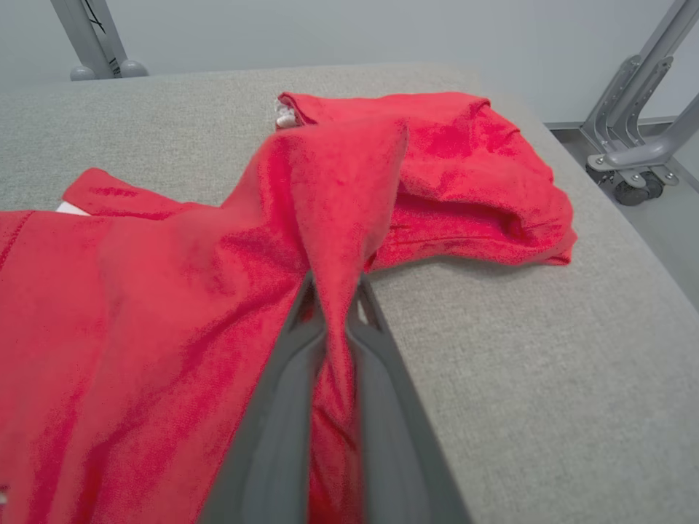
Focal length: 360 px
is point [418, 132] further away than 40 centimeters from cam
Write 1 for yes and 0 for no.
0

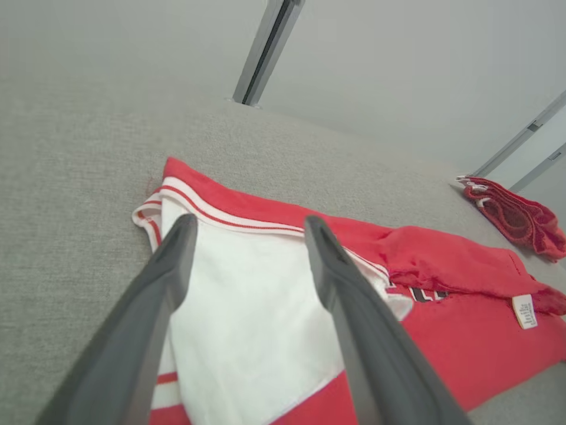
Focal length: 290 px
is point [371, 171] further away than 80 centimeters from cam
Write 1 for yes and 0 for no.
0

